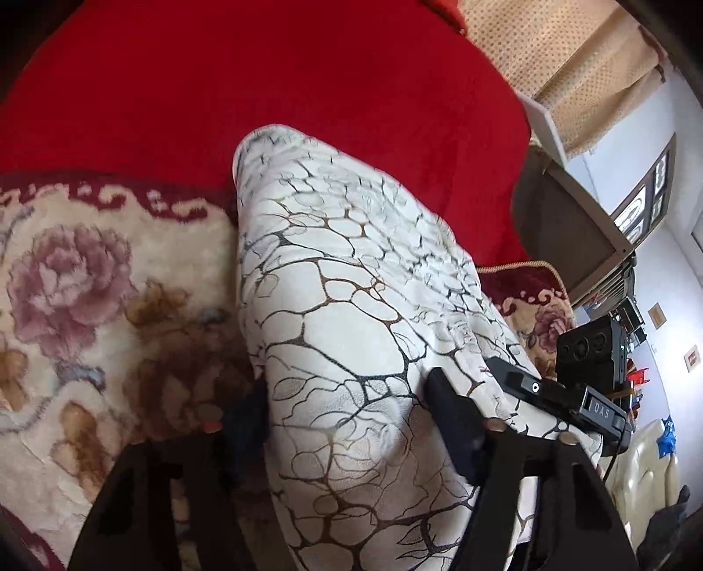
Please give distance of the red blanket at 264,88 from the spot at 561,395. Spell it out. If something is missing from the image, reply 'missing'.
four hundred eighty-two millimetres
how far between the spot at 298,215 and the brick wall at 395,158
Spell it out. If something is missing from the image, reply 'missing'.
missing
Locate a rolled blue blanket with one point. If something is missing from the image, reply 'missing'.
missing
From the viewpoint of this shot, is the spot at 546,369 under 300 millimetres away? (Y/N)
N
